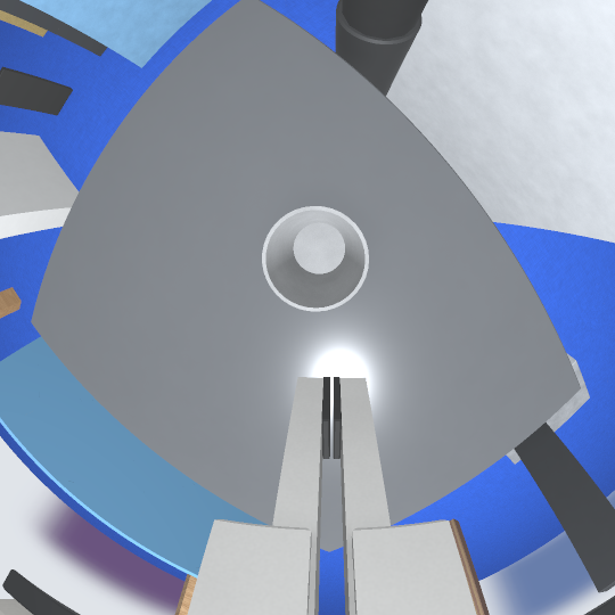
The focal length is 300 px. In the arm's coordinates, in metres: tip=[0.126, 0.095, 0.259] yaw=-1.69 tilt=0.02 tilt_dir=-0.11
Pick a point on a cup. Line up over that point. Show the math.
Cup: pixel (316, 259)
Going straight down, the gripper lands at: (332, 281)
Gap right in the image ≈ -0.016 m
Gap up in the image ≈ 0.017 m
Image right, in the arm's axes = (cos(yaw), sin(yaw)) = (cos(-1.69), sin(-1.69)) = (-0.119, -0.993)
Image up, in the arm's axes = (-sin(yaw), cos(yaw)) = (0.993, -0.119)
Move = gap right * image right + gap up * image up = -0.016 * (-0.119, -0.993) + 0.017 * (0.993, -0.119) = (0.019, 0.014) m
New position = tip + move = (0.126, 0.095) + (0.019, 0.014) = (0.145, 0.109) m
Distance to move = sqrt(0.019^2 + 0.014^2) = 0.024 m
Lined up before the move (within 0.02 m)? 0.024 >= 0.02, so no
